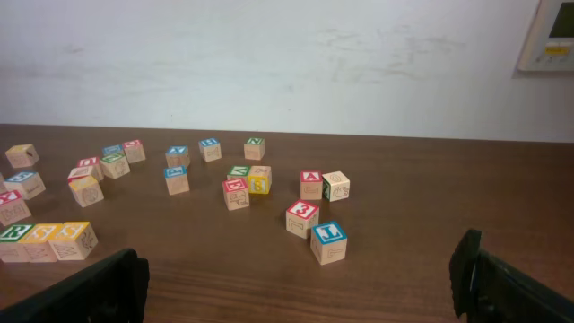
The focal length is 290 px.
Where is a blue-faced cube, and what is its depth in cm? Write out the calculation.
Pixel: (327, 234)
Edge pixels: (323, 223), (334, 261)
Size in the image = √((334 − 323)² + (261 − 223)²) = 40 px
Real size ≈ 4.2 cm
Depth = focal length × real size ÷ size in the image = 290 × 4.2 ÷ 40 = 30.4 cm
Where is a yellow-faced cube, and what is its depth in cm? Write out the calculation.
Pixel: (74, 241)
Edge pixels: (73, 222), (73, 259)
Size in the image = 259 − 222 = 37 px
Real size ≈ 4.2 cm
Depth = focal length × real size ÷ size in the image = 290 × 4.2 ÷ 37 = 32.9 cm
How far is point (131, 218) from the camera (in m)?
0.39
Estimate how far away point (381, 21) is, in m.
0.51
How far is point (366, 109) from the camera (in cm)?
59.6
